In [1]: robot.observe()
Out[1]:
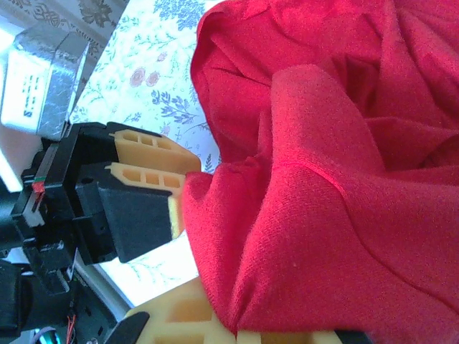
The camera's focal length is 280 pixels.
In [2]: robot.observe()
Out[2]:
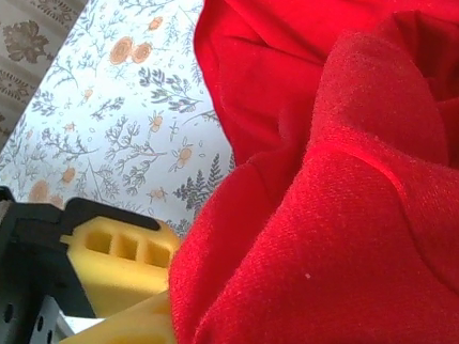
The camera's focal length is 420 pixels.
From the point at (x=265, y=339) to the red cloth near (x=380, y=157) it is 0.042 meters.
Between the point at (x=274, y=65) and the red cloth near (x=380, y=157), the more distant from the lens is the point at (x=274, y=65).
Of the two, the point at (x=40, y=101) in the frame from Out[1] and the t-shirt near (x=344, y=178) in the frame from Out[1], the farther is the point at (x=40, y=101) in the frame from Out[1].
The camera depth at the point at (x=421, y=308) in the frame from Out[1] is 0.079 meters.
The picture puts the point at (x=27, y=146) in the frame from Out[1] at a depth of 0.159 meters.
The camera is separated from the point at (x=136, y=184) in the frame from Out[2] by 0.401 meters.
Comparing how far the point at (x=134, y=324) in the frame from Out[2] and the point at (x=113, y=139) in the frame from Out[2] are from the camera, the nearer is the point at (x=134, y=324) in the frame from Out[2].
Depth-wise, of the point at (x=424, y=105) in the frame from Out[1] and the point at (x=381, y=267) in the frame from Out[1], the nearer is the point at (x=381, y=267) in the frame from Out[1].
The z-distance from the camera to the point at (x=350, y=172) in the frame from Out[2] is 0.084 meters.
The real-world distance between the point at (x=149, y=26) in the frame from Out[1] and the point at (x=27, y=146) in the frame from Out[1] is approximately 0.403 meters.
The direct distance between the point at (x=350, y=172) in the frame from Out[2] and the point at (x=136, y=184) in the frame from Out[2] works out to 0.338 meters.
